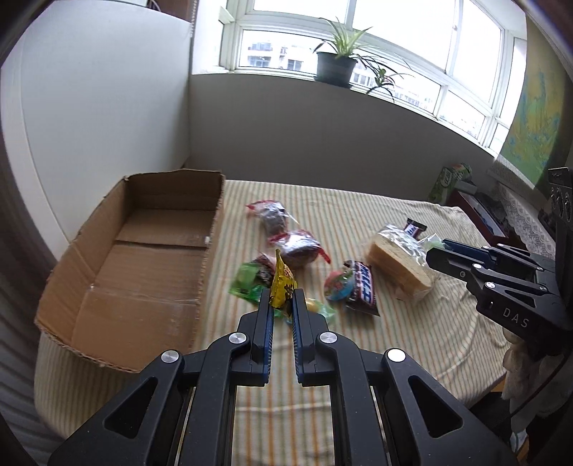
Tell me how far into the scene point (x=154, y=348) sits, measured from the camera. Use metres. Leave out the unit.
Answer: 0.157
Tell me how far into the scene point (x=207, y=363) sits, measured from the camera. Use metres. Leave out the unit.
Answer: 0.062
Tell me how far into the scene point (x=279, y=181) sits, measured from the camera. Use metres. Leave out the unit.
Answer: 0.820
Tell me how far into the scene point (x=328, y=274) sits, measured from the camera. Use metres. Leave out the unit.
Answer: 0.255
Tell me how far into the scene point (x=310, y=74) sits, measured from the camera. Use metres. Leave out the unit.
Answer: 1.081
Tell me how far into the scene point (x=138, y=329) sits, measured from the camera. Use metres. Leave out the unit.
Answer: 0.166
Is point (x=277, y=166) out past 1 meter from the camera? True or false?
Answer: False.
